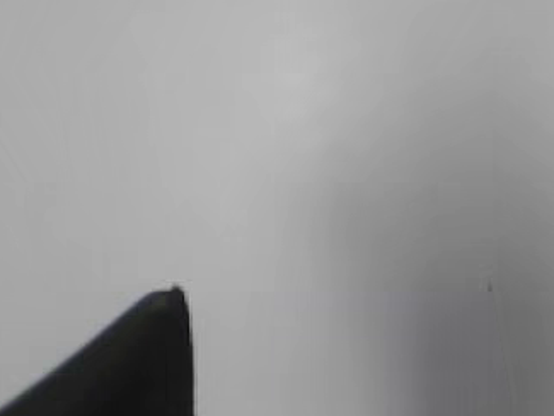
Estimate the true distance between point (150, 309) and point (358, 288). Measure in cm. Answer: Approx. 25.1 cm.
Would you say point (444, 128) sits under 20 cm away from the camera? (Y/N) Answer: N.
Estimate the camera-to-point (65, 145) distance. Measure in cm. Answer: Approx. 37.6 cm.
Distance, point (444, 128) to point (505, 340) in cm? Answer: Approx. 9.3 cm.
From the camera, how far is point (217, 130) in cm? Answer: Approx. 36.4 cm.
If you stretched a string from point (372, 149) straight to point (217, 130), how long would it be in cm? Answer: Approx. 6.7 cm.
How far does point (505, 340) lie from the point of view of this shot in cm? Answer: Approx. 34.9 cm.
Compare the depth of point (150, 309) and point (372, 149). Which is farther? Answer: Point (372, 149).
